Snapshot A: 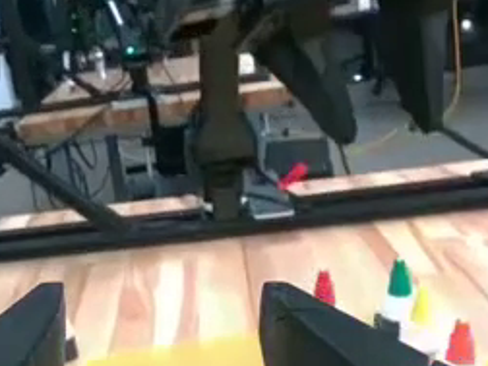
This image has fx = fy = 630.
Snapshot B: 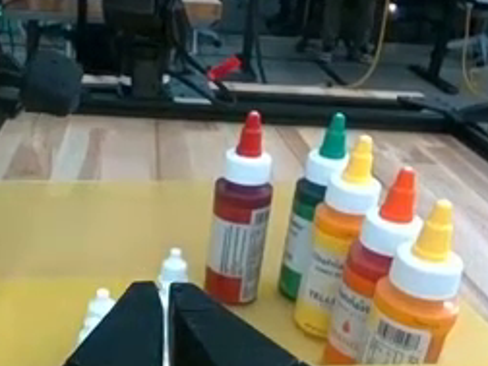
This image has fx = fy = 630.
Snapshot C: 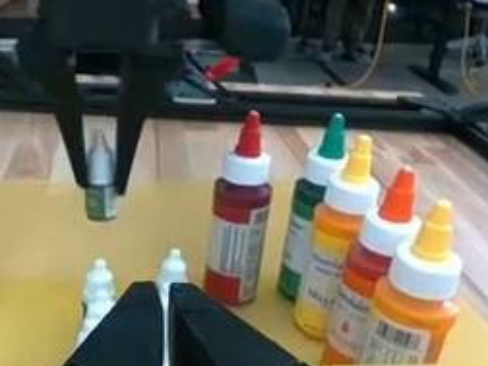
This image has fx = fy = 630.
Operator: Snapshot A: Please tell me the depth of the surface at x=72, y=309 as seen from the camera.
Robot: approx. 66.8 cm
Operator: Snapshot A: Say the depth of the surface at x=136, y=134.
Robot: approx. 178.4 cm
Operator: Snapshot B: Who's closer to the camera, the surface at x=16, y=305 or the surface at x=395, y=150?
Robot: the surface at x=16, y=305
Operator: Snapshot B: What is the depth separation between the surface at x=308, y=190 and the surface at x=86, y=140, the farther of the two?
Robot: approx. 26.2 cm
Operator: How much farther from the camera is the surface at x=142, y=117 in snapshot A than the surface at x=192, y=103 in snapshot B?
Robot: 99.4 cm
